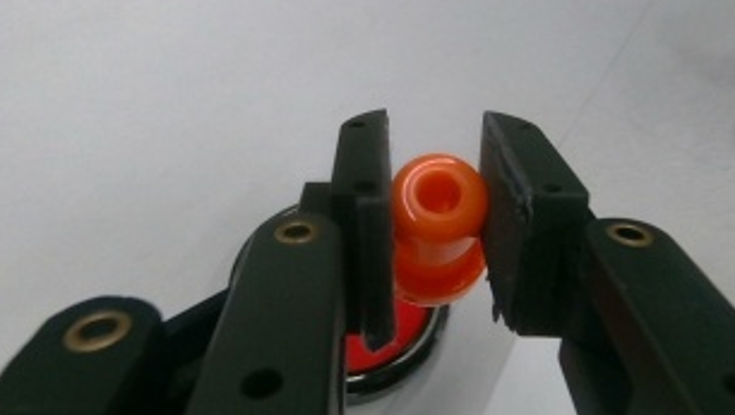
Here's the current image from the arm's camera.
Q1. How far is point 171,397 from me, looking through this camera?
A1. 0.065 meters

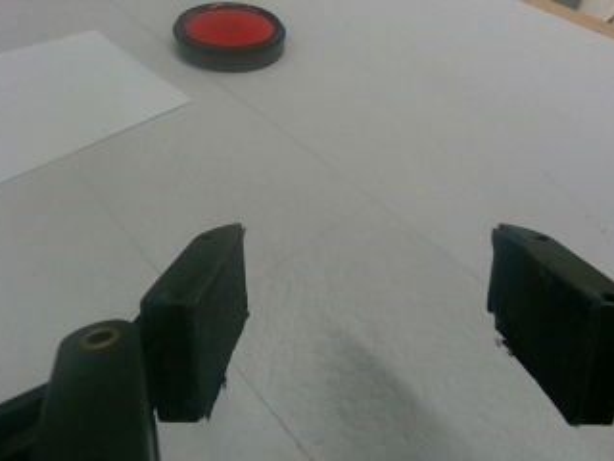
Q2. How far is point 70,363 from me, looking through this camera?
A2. 0.060 meters

